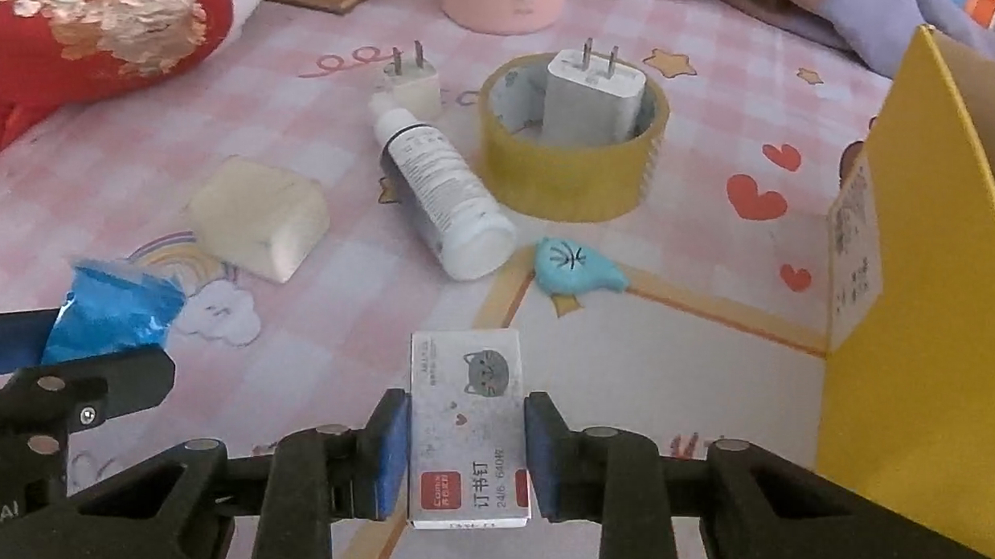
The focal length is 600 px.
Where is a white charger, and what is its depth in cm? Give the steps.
Pixel: (589, 92)
Opposite edges: (545, 89), (642, 101)
Apparent size = √((642 - 545)² + (101 - 89)²) = 98 px
True size ≈ 4.5 cm
Depth = focal length · true size / apparent size = 600 · 4.5 / 98 = 27.6 cm
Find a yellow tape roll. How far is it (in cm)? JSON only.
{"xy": [576, 177], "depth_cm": 25.4}
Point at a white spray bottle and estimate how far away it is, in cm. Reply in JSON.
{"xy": [440, 190], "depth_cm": 24.2}
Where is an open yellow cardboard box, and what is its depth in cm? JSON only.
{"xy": [939, 292], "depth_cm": 13.8}
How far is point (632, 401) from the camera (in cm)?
21.4
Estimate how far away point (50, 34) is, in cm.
26.0
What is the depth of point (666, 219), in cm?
27.2
